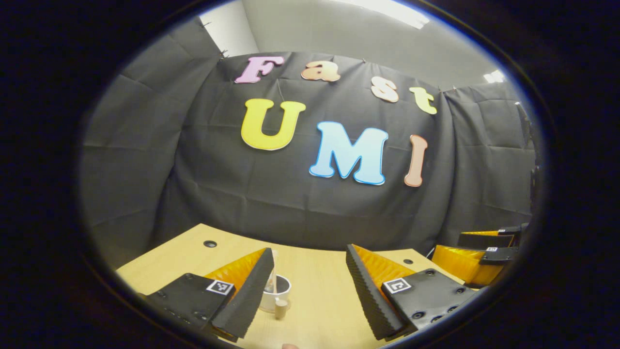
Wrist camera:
camera-to-point x=422, y=212 distance: 78.6 cm
nearer to lens (point x=238, y=284 / point x=375, y=183): point x=238, y=284
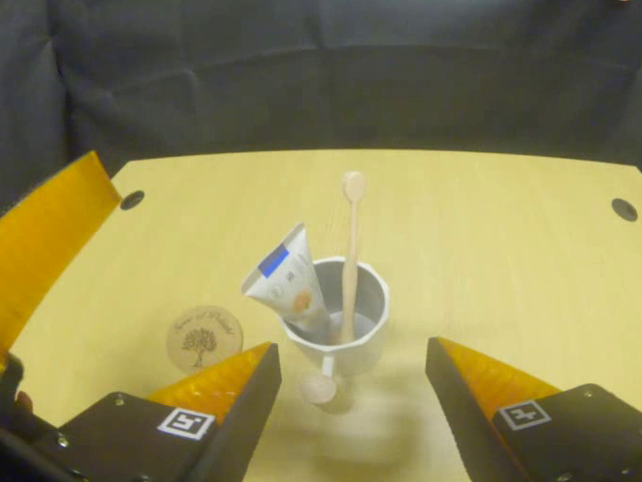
camera-to-coaster located at x=204, y=337 distance: 30.4 cm
nearer to lens (point x=183, y=212 / point x=134, y=134): point x=183, y=212
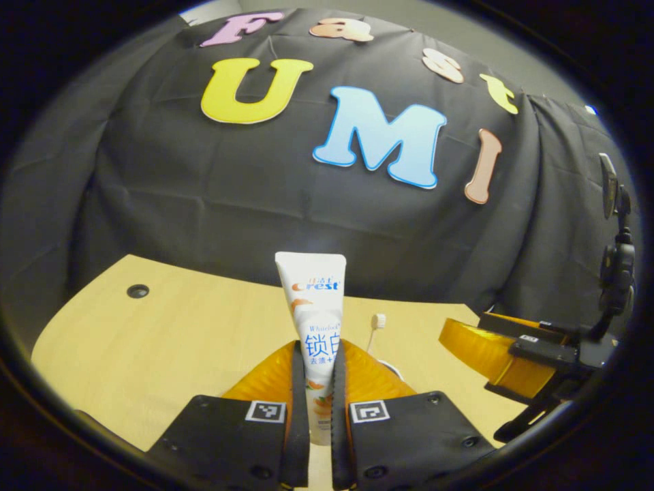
camera-to-wooden desktop located at x=176, y=334 distance: 32.1 cm
nearer to lens (point x=292, y=281 / point x=222, y=254): point x=292, y=281
